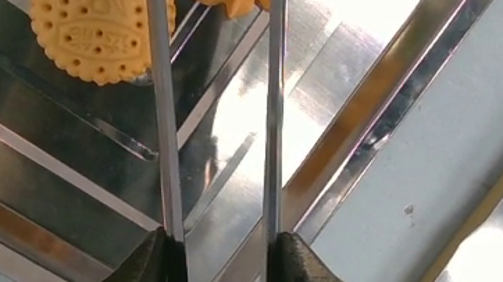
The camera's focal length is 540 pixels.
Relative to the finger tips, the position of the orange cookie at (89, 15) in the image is higher.
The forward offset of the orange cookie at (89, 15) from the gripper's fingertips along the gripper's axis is 7.8 cm.
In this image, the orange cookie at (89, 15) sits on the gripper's left.
